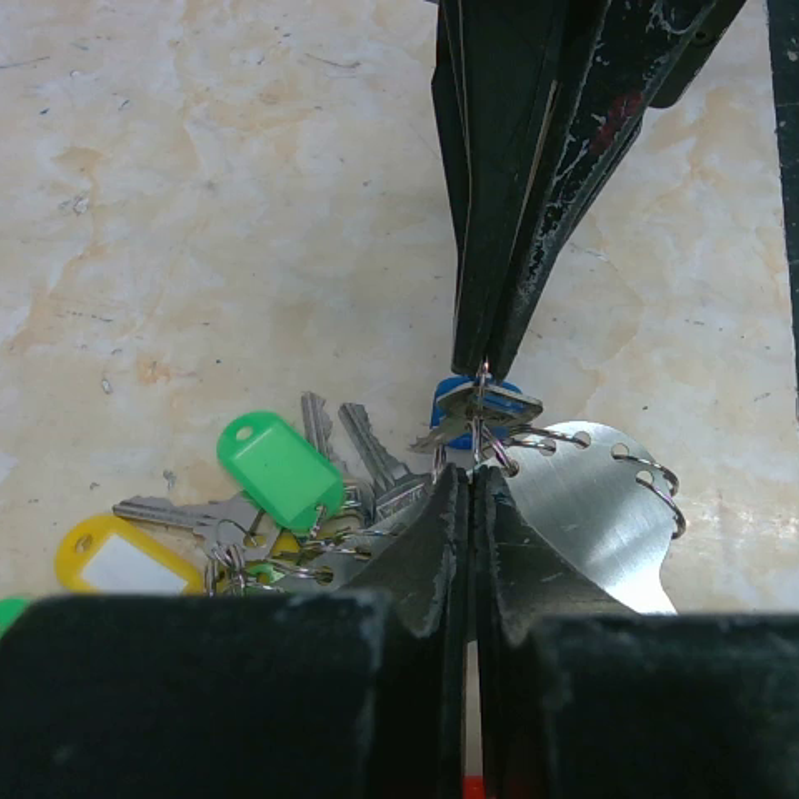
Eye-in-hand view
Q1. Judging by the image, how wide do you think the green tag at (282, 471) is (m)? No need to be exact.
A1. 0.02 metres.

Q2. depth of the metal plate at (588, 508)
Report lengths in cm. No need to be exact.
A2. 15 centimetres.

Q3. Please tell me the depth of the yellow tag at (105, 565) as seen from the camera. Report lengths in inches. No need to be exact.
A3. 7 inches.

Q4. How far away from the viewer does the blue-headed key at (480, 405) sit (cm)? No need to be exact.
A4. 15 centimetres.

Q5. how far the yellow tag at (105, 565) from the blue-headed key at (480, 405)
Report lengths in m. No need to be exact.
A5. 0.11 metres.

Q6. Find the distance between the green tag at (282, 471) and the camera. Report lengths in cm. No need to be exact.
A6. 19 centimetres.

